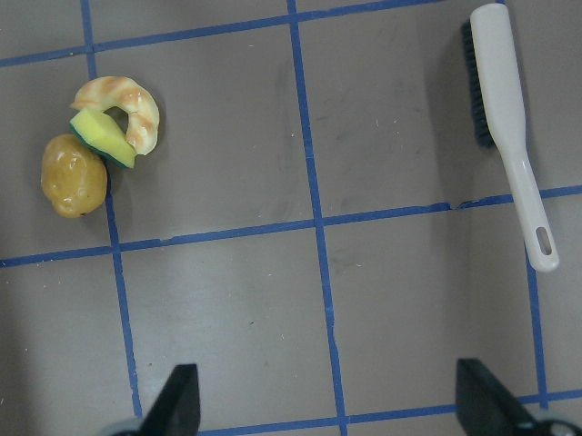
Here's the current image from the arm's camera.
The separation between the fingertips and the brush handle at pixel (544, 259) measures 33 cm.
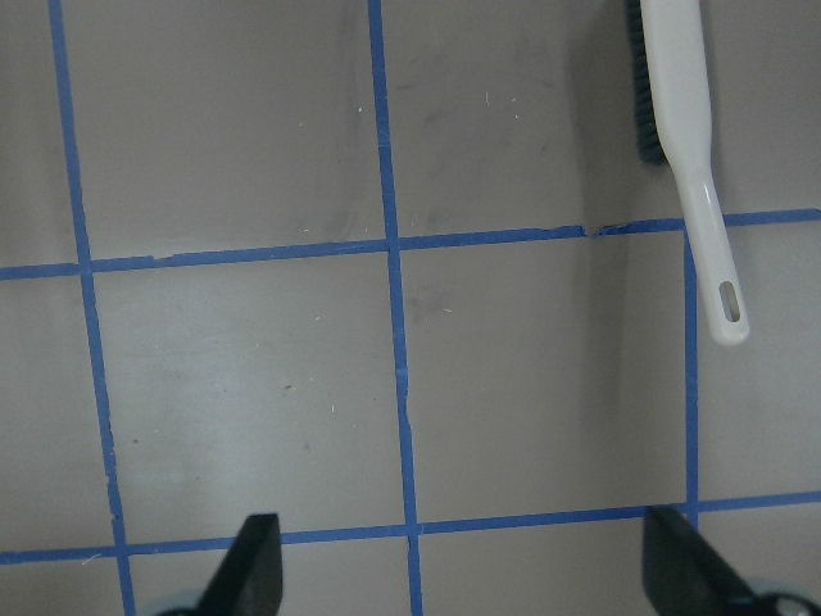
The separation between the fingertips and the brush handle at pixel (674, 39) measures 39 cm.
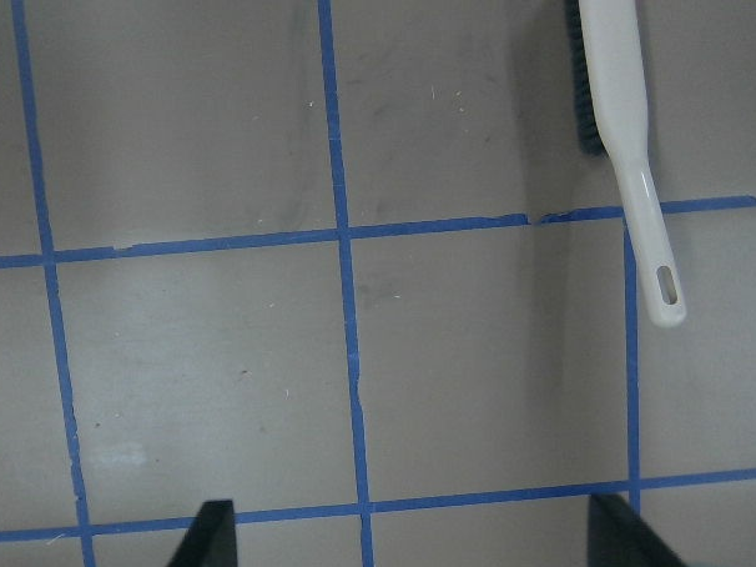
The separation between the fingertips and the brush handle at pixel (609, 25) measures 40 cm.
